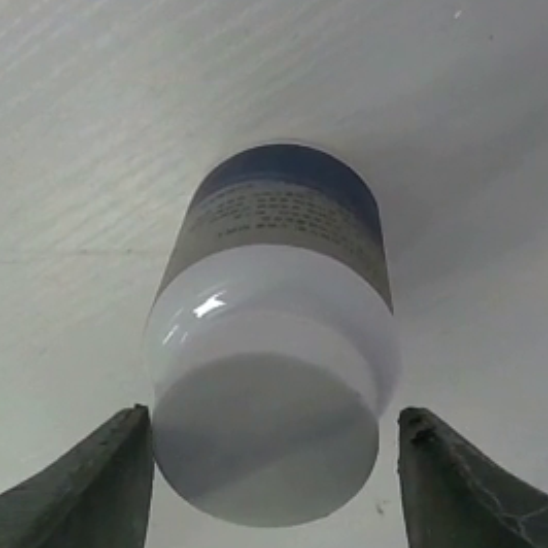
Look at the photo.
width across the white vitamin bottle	0.044 meters
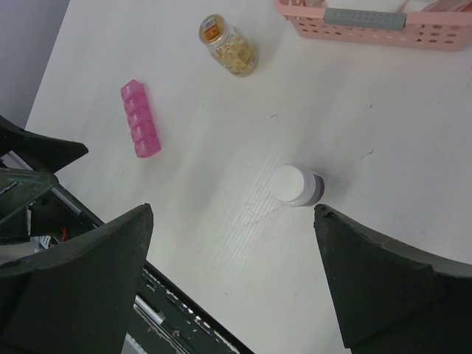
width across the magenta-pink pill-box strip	0.044 meters
